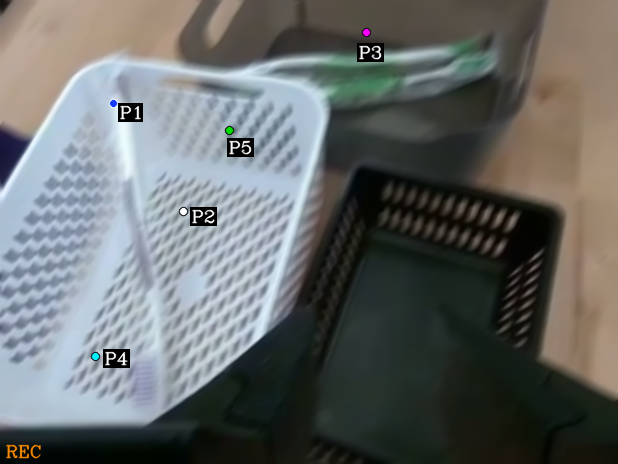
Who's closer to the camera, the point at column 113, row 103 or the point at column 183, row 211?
The point at column 113, row 103
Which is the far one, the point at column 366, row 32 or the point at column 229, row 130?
The point at column 366, row 32
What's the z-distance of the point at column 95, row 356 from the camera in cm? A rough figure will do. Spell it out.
Twenty-nine centimetres
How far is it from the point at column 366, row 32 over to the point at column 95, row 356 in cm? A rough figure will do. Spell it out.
Twenty-nine centimetres
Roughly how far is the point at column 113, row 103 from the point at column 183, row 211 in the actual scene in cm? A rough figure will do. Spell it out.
Eight centimetres
